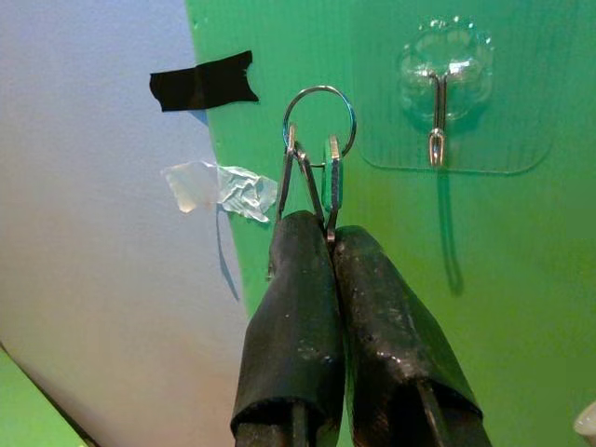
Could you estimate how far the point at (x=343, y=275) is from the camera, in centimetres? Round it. 8 centimetres
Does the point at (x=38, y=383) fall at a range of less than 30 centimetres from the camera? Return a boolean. False
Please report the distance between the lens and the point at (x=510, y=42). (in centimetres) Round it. 10 centimetres
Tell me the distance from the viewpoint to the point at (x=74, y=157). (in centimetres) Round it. 27 centimetres
